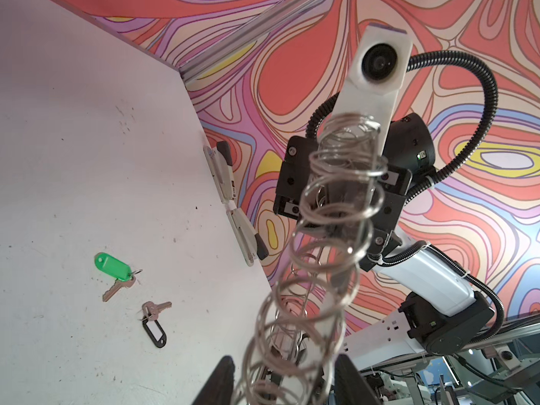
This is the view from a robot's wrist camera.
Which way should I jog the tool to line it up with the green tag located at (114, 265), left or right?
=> Left.
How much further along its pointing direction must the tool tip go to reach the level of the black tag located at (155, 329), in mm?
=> 197 millimetres.
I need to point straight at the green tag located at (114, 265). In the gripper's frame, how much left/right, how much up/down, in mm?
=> 221 millimetres to the left / 108 millimetres down.
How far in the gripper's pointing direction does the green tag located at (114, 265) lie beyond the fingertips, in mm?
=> 215 millimetres.
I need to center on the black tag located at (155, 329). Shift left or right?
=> Left.
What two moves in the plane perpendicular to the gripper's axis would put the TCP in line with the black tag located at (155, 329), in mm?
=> 179 millimetres to the left / 197 millimetres down.
